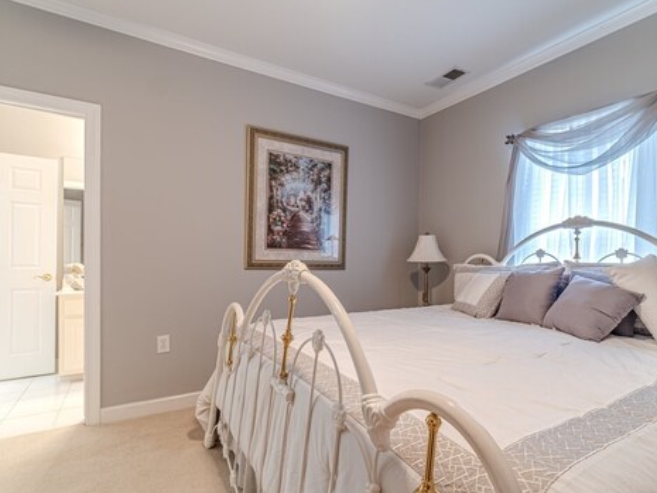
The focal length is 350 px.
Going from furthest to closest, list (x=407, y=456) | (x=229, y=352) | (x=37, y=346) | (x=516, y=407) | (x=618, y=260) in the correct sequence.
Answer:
(x=37, y=346)
(x=618, y=260)
(x=229, y=352)
(x=516, y=407)
(x=407, y=456)

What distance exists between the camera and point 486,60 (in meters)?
2.75

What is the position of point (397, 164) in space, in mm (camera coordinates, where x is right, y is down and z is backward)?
(719, -832, -3629)

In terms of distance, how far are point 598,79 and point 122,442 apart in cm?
377

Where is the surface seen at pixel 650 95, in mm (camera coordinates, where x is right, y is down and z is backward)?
(1862, -866, -2014)

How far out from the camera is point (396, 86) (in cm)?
322

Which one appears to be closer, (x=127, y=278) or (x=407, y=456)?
(x=407, y=456)

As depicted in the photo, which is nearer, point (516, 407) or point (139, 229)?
point (516, 407)

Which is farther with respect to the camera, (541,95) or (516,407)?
(541,95)

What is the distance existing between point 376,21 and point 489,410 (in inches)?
95.3

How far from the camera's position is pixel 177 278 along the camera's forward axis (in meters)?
2.57

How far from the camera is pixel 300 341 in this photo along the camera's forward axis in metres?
1.48

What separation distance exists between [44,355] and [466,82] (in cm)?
457

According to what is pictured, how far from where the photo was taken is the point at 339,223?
3.28 m

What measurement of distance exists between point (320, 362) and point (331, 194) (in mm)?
2219

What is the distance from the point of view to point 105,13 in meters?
2.36

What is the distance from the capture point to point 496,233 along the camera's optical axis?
2917 mm

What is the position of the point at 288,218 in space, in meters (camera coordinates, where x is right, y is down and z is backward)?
(-0.34, -0.23, -3.03)

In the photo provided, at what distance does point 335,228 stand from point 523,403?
97.9 inches

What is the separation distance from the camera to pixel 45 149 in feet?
11.5

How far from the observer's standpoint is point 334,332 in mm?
1712

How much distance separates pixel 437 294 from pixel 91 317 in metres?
2.92

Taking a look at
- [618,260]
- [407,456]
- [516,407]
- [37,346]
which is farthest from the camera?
[37,346]
